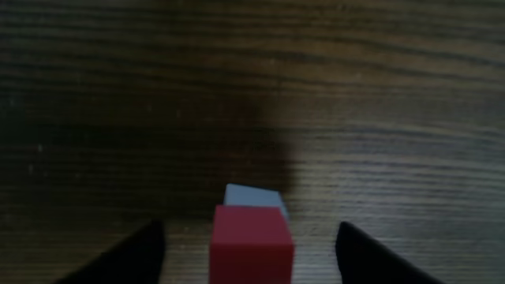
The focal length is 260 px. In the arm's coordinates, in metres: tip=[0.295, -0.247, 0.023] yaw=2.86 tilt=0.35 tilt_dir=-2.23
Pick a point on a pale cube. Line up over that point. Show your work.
Pale cube: at (252, 196)
Where the gripper would land: (247, 237)
Error right in the picture ≈ 0.004 m
Error up in the picture ≈ 0.007 m
Picture right, in the arm's axes = (cos(yaw), sin(yaw)) = (cos(2.86), sin(2.86)) = (-0.961, 0.278)
Picture up, in the arm's axes = (-sin(yaw), cos(yaw)) = (-0.278, -0.961)
Move = error right × picture right + error up × picture up = 0.004 × (-0.961, 0.278) + 0.007 × (-0.278, -0.961) = (-0.006, -0.006) m
Target = tip + move = (0.295, -0.247) + (-0.006, -0.006) = (0.289, -0.253) m
Distance to move = √((-0.006)² + (-0.006)²) = 0.008 m
Lined up before moving (within 0.02 m)? 0.008 < 0.02, so yes
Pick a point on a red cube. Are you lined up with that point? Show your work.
Red cube: at (252, 244)
Where the gripper would land: (247, 237)
Error right in the picture ≈ -0.001 m
Error up in the picture ≈ 0.010 m (measured in the arm's xy plane; from this camera angle, the point appears below the landing spot)
Picture right, in the arm's axes = (cos(yaw), sin(yaw)) = (cos(2.86), sin(2.86)) = (-0.961, 0.278)
Picture up, in the arm's axes = (-sin(yaw), cos(yaw)) = (-0.278, -0.961)
Move = error right × picture right + error up × picture up = -0.001 × (-0.961, 0.278) + 0.010 × (-0.278, -0.961) = (-0.002, -0.010) m
Target = tip + move = (0.295, -0.247) + (-0.002, -0.010) = (0.293, -0.257) m
Distance to move = √((-0.002)² + (-0.010)²) = 0.010 m
Lined up (within 0.02 m)? 0.010 < 0.02, so yes
